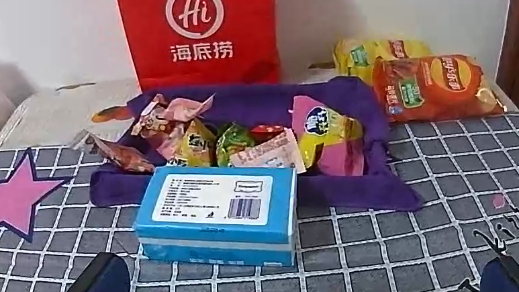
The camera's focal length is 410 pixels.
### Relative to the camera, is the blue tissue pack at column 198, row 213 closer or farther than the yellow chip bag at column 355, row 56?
closer

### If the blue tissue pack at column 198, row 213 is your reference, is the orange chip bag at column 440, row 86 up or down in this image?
up

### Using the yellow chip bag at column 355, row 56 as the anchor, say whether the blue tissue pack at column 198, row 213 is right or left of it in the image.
left

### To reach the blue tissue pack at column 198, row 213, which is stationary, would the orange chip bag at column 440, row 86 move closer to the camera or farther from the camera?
closer

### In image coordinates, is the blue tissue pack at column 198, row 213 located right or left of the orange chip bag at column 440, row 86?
left

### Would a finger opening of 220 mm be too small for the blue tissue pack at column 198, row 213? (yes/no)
no

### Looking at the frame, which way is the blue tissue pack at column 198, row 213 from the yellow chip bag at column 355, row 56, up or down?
down

